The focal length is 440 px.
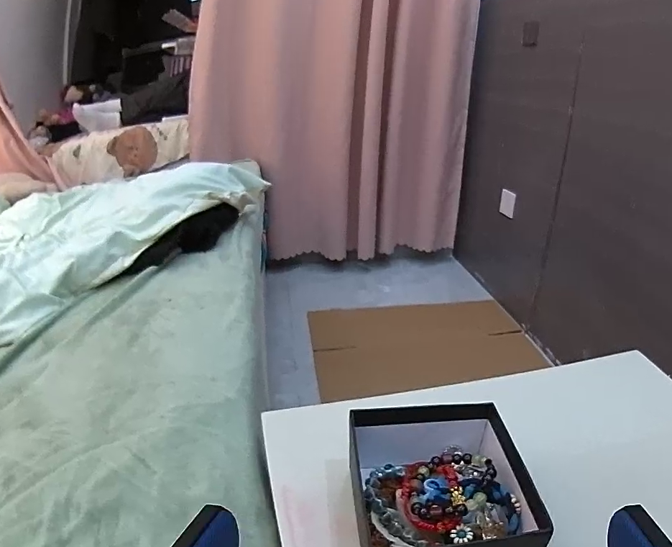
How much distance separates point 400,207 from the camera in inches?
69.11

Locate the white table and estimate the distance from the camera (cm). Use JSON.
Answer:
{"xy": [669, 455], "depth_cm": 28.5}

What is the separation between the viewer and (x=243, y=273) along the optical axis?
0.690 m

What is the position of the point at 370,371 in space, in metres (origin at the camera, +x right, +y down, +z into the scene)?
(0.091, 0.260, 1.161)

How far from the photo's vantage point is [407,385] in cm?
110.0

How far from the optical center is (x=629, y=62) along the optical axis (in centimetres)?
80.3

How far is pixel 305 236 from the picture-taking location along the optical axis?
1754mm

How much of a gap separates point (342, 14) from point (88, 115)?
1.091 meters

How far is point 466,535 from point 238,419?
225 millimetres

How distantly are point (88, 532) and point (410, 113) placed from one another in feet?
5.333

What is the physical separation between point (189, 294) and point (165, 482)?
1.135 ft

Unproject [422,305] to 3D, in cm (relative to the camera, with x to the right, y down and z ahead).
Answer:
(29.8, 10.8, 150.1)

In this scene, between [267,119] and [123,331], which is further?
[267,119]

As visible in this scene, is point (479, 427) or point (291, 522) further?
point (479, 427)

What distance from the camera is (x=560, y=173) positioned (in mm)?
1124

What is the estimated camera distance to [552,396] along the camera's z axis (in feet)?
1.228

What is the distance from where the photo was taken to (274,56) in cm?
144.5

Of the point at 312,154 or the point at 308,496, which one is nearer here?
the point at 308,496
